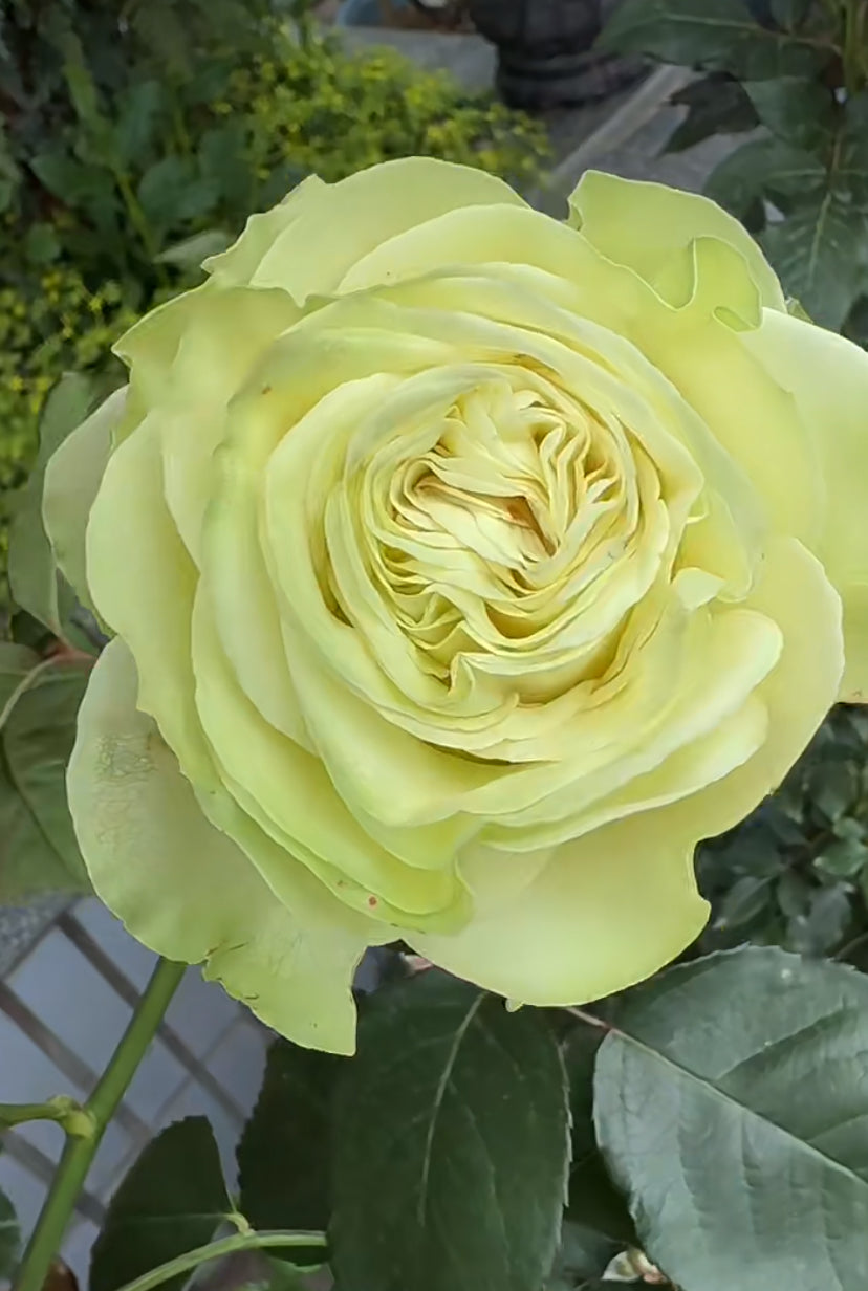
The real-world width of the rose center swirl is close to 1.8 in.
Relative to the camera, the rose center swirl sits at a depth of 10.5 in.
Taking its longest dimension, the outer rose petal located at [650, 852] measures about 2.7 in.
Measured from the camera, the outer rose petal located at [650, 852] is 10.6 in away.
